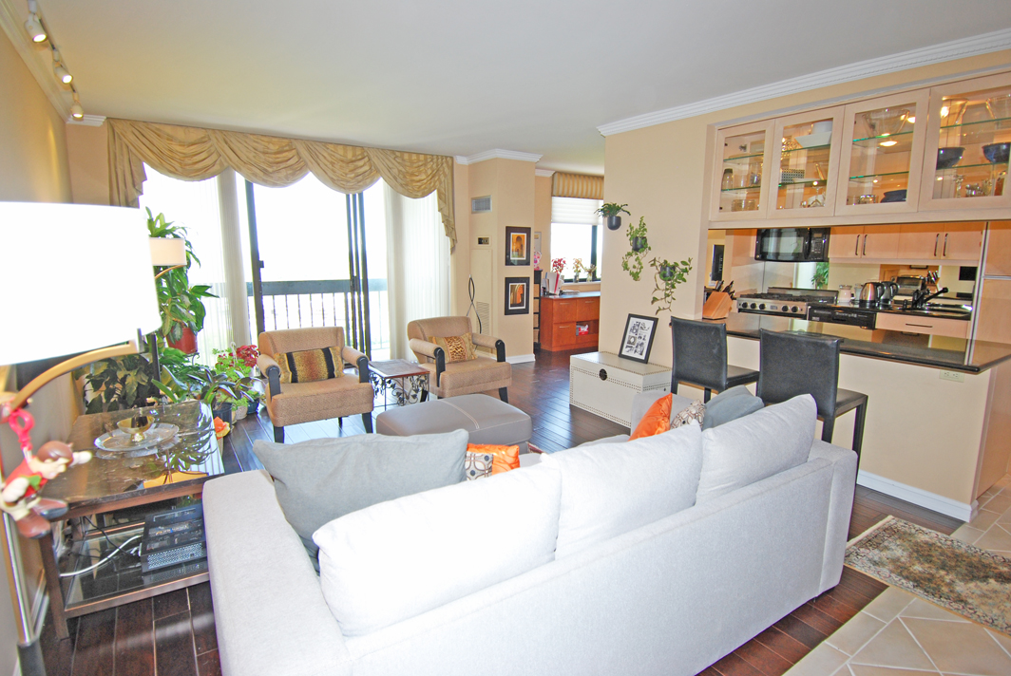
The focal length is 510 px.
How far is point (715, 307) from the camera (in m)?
4.23
